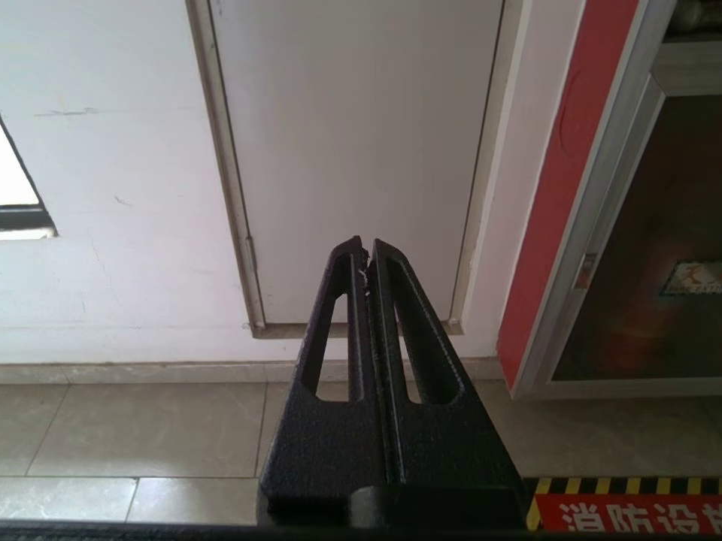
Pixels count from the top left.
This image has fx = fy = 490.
The hazard-striped floor marking at 653,510 sits 115.1 cm from the camera.
The spot at 171,414 appears at a camera distance of 132.9 cm.
Seen from the camera, the spot at 183,211 lies at a depth of 105.1 cm.
In camera coordinates, the spot at 638,509 has a depth of 115.3 cm.
